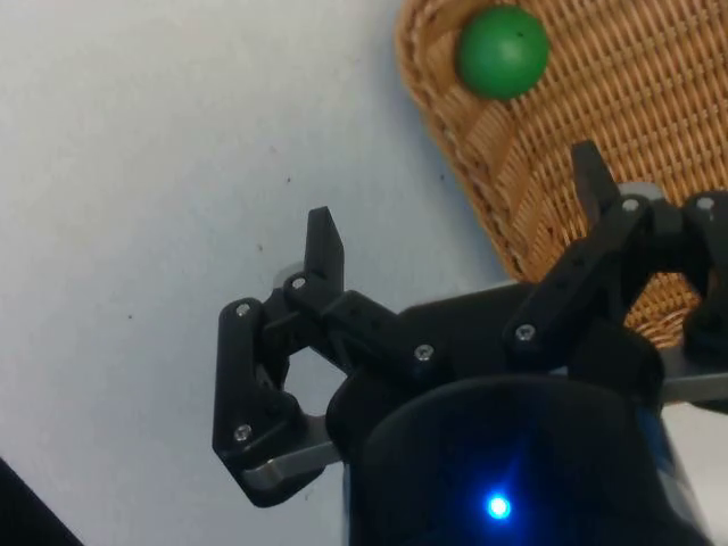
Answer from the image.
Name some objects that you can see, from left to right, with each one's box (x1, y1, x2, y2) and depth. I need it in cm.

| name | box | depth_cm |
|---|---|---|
| brown wicker basket | [396, 0, 728, 347] | 36.6 |
| green ball | [456, 6, 549, 99] | 33.7 |

